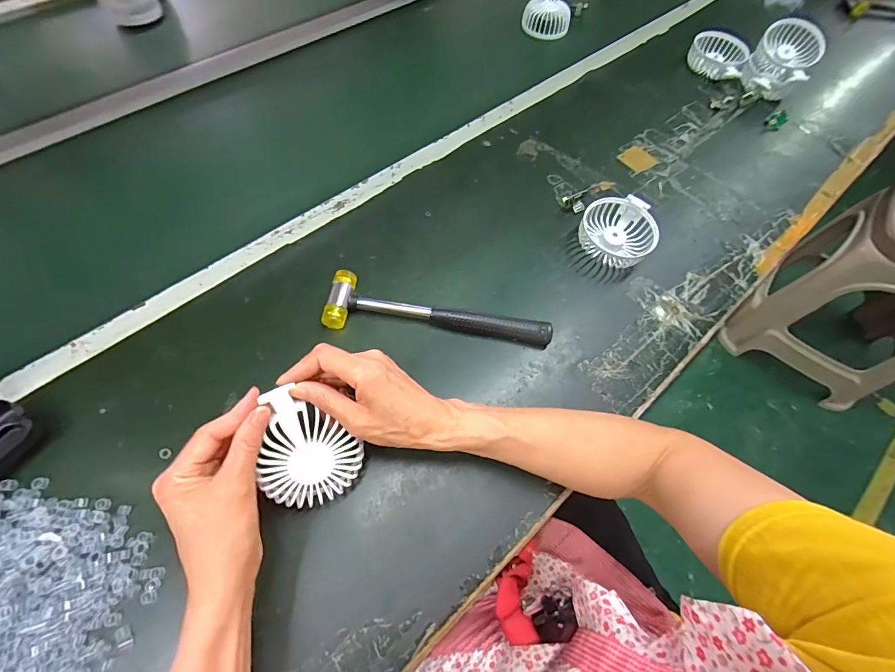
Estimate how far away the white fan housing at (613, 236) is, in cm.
50.7
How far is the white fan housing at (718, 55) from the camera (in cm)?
70.4
